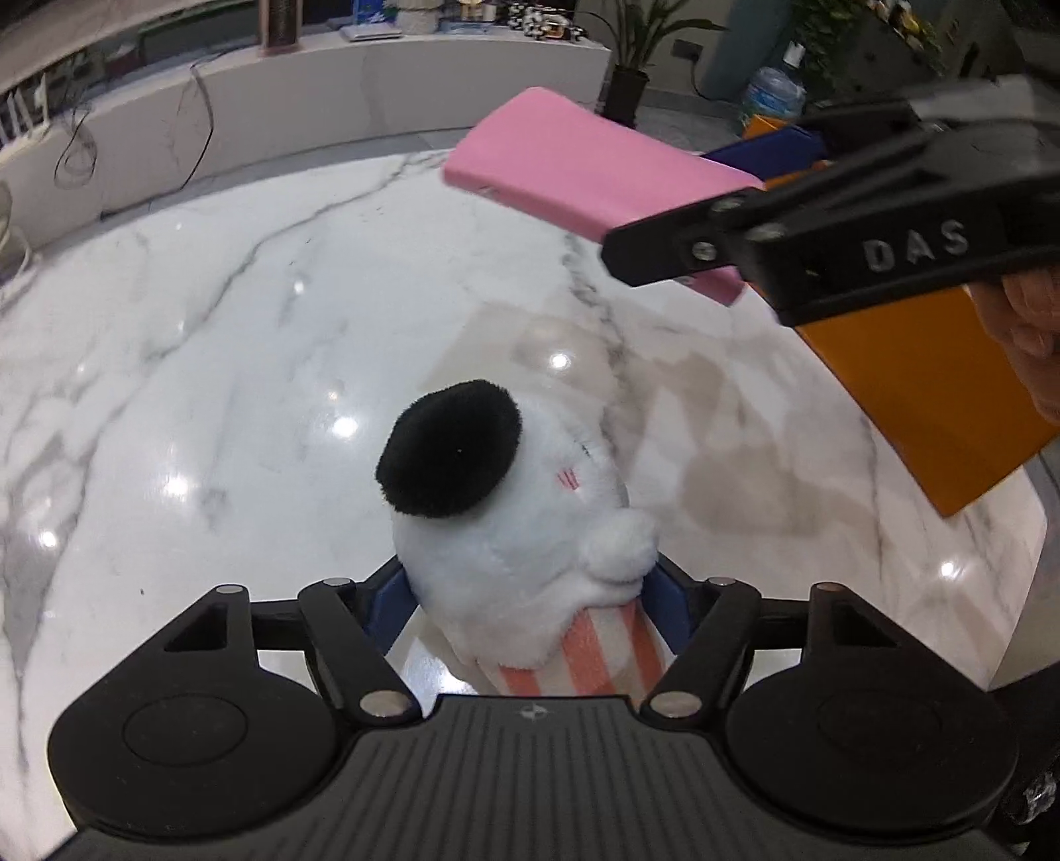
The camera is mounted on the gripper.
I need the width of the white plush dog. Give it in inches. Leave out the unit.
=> 2.3
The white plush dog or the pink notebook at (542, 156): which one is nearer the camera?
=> white plush dog
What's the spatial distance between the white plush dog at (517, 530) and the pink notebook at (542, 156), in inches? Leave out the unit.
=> 4.7
